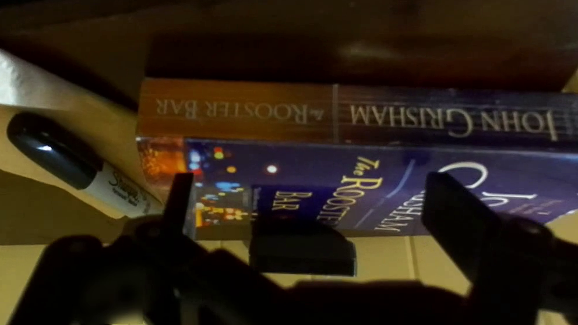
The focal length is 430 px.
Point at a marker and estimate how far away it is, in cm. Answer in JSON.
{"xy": [45, 141], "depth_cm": 19.5}
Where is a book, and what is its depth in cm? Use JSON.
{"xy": [321, 153], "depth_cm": 16.0}
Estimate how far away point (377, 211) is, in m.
0.209
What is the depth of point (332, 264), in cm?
20.1
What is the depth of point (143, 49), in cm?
15.8
